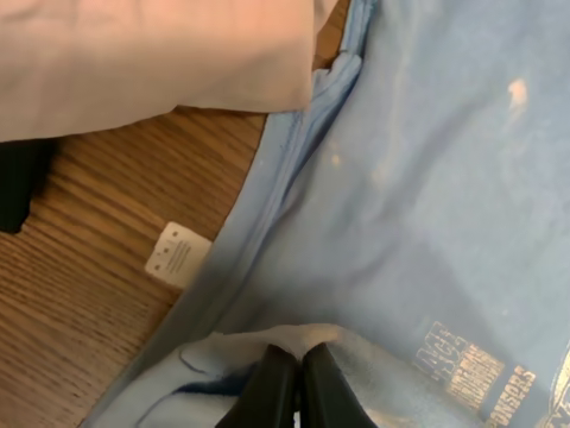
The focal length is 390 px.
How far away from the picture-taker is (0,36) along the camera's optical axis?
0.098 meters

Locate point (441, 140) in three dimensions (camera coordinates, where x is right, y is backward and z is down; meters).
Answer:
(0.081, -0.195, -0.038)

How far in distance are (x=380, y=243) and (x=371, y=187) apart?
0.029 m

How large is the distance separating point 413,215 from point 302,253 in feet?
0.198

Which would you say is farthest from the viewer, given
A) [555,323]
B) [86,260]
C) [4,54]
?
[555,323]

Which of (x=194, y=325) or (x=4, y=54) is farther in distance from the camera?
(x=194, y=325)

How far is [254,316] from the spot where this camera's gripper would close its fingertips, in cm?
9.6

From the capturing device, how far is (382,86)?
190 millimetres

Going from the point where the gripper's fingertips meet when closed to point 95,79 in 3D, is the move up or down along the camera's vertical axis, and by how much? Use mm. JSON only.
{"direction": "up", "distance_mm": 72}

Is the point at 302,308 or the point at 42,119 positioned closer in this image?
the point at 42,119

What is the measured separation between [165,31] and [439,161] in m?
0.144

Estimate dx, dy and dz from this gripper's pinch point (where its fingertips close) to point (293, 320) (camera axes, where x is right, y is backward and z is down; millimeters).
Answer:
(2, -95, 19)

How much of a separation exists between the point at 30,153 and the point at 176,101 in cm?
6.8

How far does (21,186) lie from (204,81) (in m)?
0.087

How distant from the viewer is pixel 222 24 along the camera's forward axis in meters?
0.116

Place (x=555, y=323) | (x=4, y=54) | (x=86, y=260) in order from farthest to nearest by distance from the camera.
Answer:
1. (x=555, y=323)
2. (x=86, y=260)
3. (x=4, y=54)

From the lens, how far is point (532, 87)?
0.655ft

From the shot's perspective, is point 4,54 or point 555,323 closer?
point 4,54

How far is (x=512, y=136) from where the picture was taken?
199 mm

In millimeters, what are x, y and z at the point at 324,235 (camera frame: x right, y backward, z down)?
(20, -191, 11)

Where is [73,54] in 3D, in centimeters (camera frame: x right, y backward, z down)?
(-5.7, -10.5, -4.3)

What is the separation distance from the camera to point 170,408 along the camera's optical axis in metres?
0.175

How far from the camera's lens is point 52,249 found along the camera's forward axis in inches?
6.97

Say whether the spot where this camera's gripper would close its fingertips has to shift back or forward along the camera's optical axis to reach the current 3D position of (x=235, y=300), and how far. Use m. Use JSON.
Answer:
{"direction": "forward", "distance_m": 0.091}

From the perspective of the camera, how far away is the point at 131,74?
11.3cm

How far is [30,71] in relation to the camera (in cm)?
10.5

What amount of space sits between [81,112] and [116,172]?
0.063m
